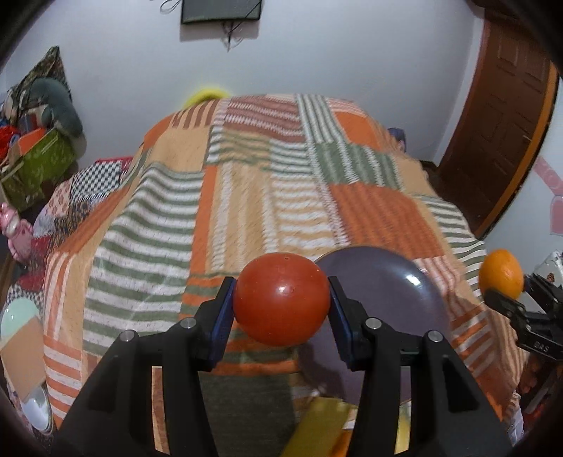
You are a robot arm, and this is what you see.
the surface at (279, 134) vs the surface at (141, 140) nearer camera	the surface at (279, 134)
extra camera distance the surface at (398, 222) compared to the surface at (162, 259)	80 mm
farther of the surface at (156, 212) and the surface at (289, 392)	the surface at (156, 212)
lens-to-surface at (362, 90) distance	1154 mm
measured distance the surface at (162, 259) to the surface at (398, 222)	340 mm
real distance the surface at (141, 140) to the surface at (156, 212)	1154 mm
